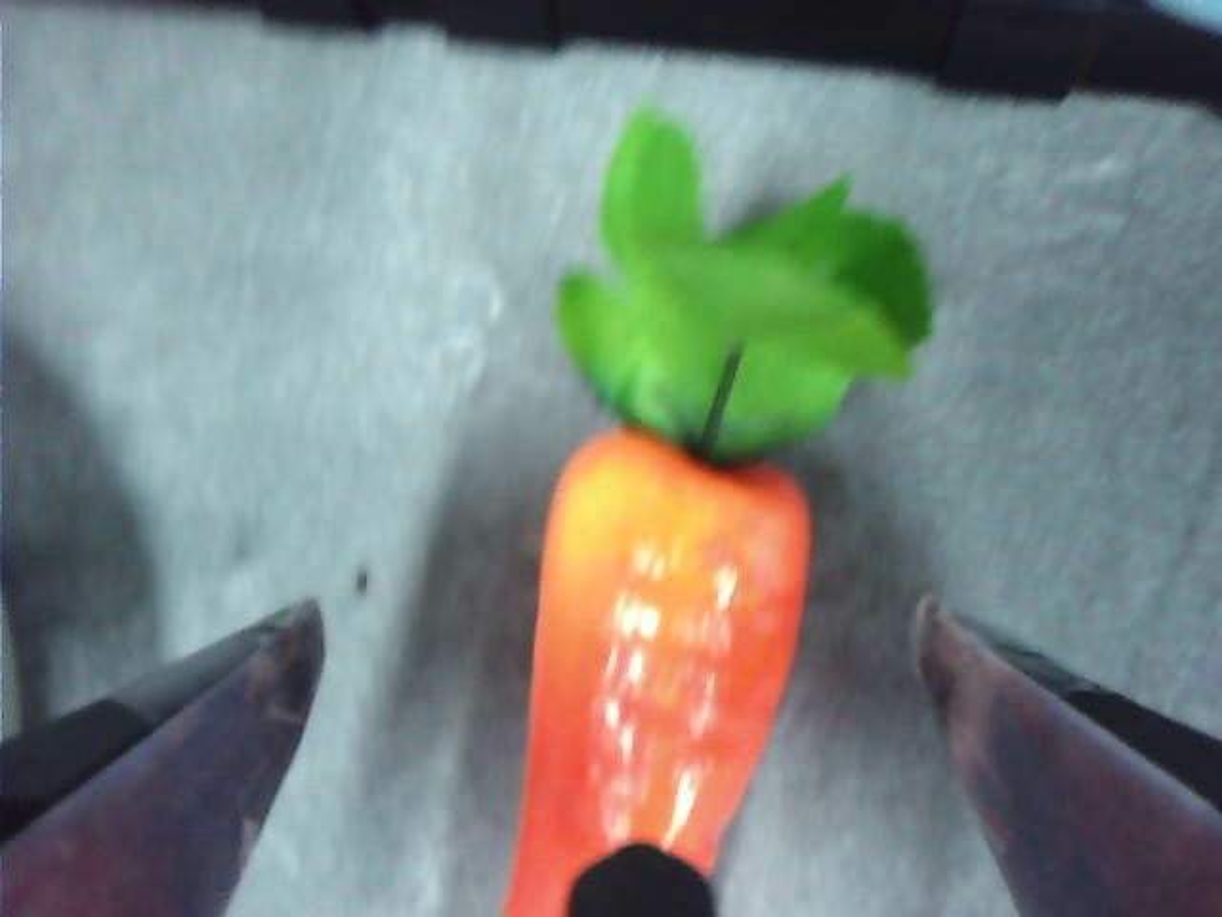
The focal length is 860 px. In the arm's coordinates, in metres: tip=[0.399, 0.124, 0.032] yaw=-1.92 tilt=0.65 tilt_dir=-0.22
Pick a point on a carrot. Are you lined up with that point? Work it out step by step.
Carrot: pixel (669, 633)
Where the gripper would land if lowered vertically: (625, 622)
Offset right in the picture ~ 0.007 m
Offset up in the picture ~ -0.003 m
Picture right, in the arm's axes = (cos(yaw), sin(yaw)) = (cos(-1.92), sin(-1.92)) = (-0.342, -0.940)
Picture up, in the arm's axes = (-sin(yaw), cos(yaw)) = (0.940, -0.342)
Move = offset right * picture right + offset up * picture up = 0.007 * (-0.342, -0.940) + (-0.003) * (0.940, -0.342) = (-0.005, -0.006) m
Goal = tip + move = (0.399, 0.124) + (-0.005, -0.006) = (0.394, 0.118) m
Length of the move = sqrt((-0.005)**2 + (-0.006)**2) = 0.008 m
Lined up (within 0.02 m)? 0.008 < 0.02, so yes
